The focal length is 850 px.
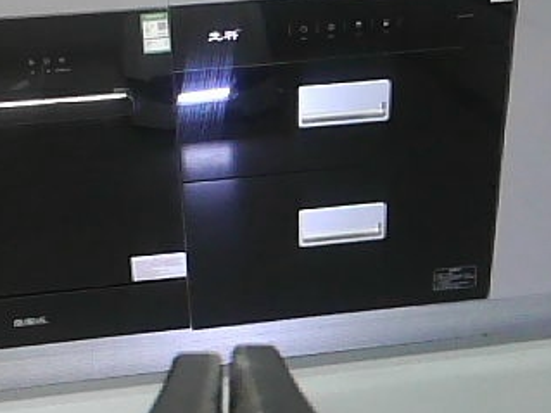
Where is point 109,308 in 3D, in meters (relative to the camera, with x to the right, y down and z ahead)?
(-0.308, 0.190, 1.583)

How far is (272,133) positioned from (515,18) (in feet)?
1.49

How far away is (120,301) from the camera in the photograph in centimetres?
158.1

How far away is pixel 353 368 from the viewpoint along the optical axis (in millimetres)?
1698

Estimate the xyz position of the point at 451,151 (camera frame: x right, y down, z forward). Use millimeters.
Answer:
(317, -100, 1574)

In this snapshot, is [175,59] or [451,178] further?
[451,178]

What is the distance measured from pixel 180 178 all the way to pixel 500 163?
0.59 m

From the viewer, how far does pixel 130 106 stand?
4.576 ft

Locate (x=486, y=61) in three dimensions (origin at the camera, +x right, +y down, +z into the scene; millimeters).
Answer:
(363, -251, 1510)

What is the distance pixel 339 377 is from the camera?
1675 mm

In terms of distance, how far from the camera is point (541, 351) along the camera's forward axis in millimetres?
1747

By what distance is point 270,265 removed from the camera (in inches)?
63.35

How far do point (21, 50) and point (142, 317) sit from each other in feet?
1.80

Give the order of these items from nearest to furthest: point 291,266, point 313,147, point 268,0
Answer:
point 268,0, point 313,147, point 291,266

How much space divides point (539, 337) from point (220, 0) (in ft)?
3.15

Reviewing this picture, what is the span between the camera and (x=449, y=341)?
1.77 m

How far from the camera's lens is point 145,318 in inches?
63.37

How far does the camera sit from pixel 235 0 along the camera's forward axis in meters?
1.38

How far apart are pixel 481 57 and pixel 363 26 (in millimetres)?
220

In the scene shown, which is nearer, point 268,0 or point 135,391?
point 268,0

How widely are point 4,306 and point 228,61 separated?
604 millimetres

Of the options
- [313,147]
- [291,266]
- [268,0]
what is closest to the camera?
[268,0]

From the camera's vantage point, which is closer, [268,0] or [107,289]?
[268,0]
